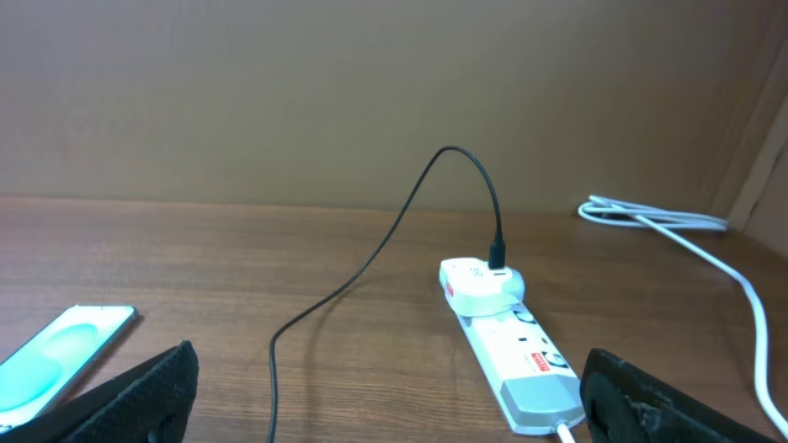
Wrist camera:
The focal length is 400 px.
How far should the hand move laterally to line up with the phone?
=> left by 27.7 centimeters
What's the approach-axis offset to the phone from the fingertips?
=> ~16.3 centimeters
